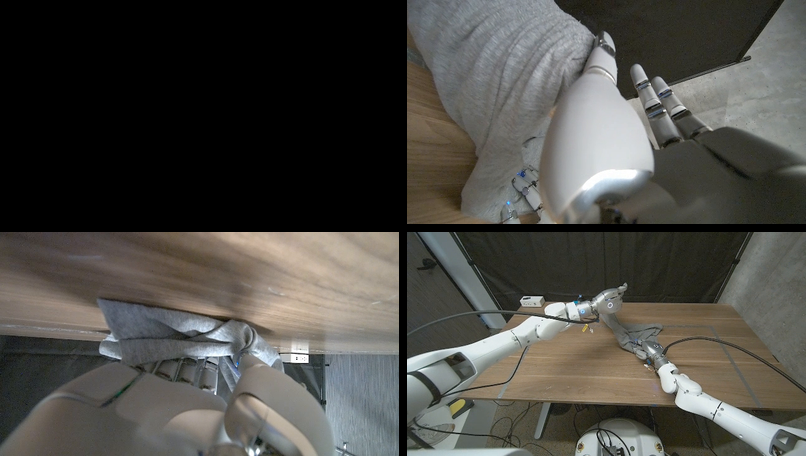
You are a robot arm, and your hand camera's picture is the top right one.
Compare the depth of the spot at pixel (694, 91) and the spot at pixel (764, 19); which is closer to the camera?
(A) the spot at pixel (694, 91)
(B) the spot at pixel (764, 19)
B
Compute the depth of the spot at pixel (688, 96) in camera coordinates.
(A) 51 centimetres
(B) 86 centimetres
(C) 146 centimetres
B
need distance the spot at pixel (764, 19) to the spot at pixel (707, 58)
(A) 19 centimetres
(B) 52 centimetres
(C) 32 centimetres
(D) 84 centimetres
A
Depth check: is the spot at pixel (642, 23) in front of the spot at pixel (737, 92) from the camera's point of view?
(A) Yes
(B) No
A
